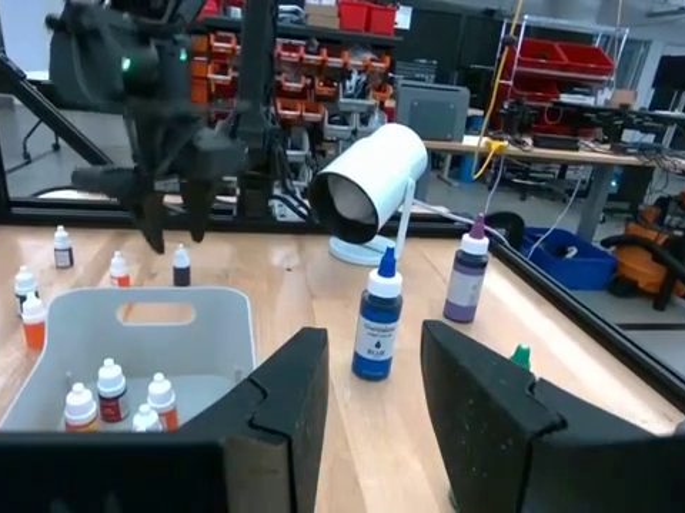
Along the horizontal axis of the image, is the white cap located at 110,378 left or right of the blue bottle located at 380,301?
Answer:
left
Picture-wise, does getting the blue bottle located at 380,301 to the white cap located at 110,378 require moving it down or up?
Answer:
down
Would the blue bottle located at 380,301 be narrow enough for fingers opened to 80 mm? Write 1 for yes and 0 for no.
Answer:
1
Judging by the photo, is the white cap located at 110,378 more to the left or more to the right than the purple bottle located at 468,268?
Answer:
left
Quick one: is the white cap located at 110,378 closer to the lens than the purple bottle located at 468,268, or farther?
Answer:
closer
